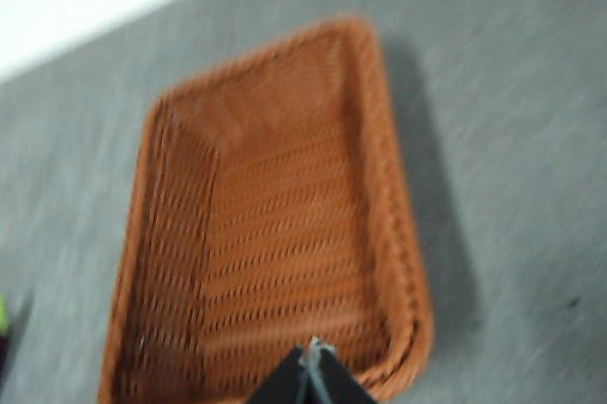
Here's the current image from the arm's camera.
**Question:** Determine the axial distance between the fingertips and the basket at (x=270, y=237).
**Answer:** 247 mm ahead.

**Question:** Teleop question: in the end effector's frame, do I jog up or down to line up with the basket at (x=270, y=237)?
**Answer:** It's down.

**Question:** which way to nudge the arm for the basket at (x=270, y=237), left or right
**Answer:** I'm going with left.

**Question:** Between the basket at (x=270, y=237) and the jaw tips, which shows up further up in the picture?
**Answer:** In the picture, the basket at (x=270, y=237) appears further up.

